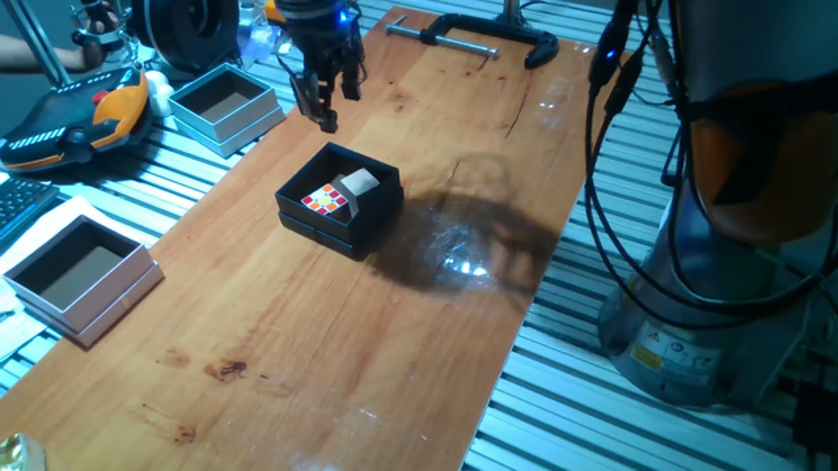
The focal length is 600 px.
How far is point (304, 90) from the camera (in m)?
0.73
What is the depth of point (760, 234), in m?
0.49
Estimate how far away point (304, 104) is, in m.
0.76
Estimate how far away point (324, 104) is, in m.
0.77
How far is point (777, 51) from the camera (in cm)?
43.6
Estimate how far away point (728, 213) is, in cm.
49.6
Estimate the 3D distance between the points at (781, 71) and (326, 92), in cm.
50.1
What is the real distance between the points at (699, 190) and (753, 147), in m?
0.06
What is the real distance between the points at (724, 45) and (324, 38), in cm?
43.6
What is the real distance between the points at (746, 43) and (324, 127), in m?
0.51
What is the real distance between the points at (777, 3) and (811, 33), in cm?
3.3
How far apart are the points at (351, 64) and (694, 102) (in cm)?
45.0
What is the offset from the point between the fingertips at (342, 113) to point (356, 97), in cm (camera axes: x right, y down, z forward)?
1.8, -2.6, 1.8
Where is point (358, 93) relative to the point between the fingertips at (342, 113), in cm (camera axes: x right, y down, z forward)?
2.1, -3.0, 1.2
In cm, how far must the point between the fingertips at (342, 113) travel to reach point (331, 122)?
4.7
